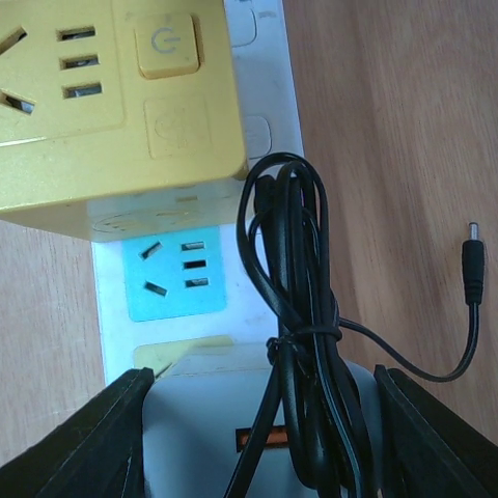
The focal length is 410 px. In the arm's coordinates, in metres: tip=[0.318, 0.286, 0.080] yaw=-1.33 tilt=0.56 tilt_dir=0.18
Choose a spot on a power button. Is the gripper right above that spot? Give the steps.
Power button: pixel (165, 36)
Spot straight below the gripper: (263, 390)
Error right in the image ≈ -0.021 m
Error up in the image ≈ 0.074 m
Image right, in the arm's axes = (cos(yaw), sin(yaw)) = (cos(-1.33), sin(-1.33)) = (0.238, -0.971)
Image up, in the arm's axes = (-sin(yaw), cos(yaw)) = (0.971, 0.238)
Move = error right × image right + error up × image up = -0.021 × (0.238, -0.971) + 0.074 × (0.971, 0.238) = (0.067, 0.038) m
Goal = tip + move = (0.318, 0.286) + (0.067, 0.038) = (0.385, 0.324) m
Length of the move = √(0.067² + 0.038²) = 0.077 m
Lined up (within 0.02 m)? 0.077 ≥ 0.02, so no
